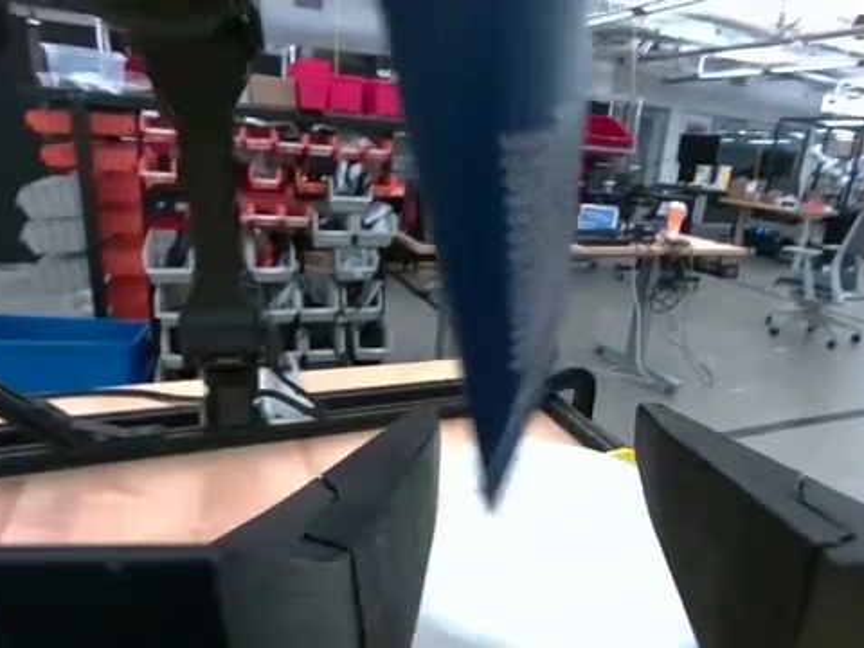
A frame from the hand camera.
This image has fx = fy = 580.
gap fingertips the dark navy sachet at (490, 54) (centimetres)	6.5
